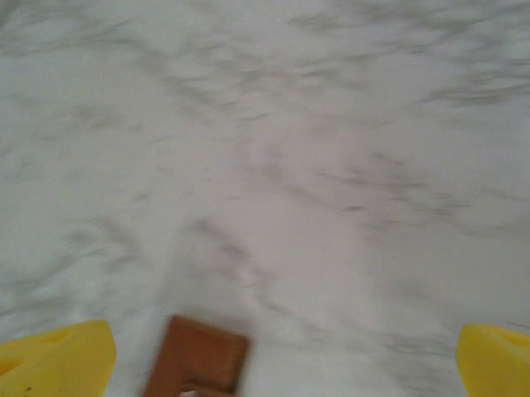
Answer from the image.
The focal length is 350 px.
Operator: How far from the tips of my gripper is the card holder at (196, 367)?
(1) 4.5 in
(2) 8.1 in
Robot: 2
